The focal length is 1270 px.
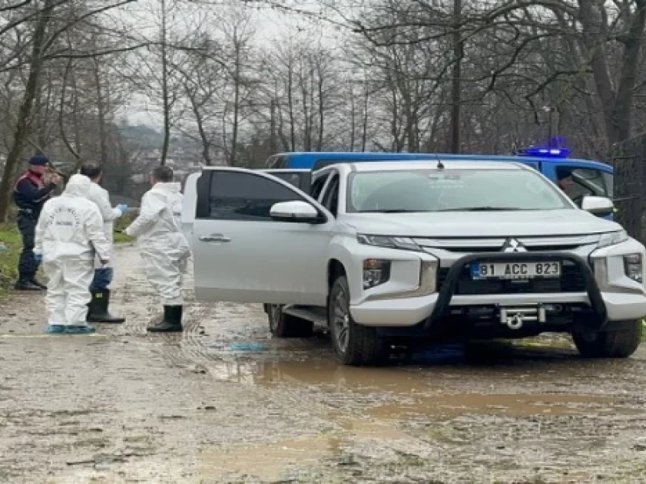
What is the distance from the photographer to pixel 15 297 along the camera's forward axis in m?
15.8

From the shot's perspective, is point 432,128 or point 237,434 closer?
point 237,434

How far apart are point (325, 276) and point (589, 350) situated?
2.12 m

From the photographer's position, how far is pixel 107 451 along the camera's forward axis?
5.91 m

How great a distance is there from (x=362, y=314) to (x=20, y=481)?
389cm

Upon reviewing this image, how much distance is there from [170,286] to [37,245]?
1309mm

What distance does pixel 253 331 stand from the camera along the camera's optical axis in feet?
41.2

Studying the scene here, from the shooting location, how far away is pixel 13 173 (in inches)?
1340

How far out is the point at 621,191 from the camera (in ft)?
45.6

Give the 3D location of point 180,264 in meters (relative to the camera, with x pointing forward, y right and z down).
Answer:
(11.97, -1.35, 0.21)

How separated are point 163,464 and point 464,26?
55.3ft

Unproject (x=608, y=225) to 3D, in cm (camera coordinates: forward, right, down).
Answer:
(932, 208, -12)

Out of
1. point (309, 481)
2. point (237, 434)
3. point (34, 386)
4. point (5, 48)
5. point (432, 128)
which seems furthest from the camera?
point (432, 128)

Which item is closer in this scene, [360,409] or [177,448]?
[177,448]

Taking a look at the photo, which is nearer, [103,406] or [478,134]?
[103,406]

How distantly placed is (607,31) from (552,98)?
163 cm

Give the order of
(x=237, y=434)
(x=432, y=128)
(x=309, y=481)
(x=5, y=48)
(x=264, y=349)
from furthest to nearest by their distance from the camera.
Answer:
(x=432, y=128), (x=5, y=48), (x=264, y=349), (x=237, y=434), (x=309, y=481)

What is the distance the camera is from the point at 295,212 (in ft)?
32.1

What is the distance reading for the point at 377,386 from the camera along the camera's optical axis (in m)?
8.19

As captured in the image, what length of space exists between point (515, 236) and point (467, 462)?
130 inches

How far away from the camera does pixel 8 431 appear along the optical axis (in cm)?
645

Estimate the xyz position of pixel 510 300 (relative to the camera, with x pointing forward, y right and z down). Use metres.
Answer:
(8.69, 1.27, 0.40)

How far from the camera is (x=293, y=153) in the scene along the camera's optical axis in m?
17.6
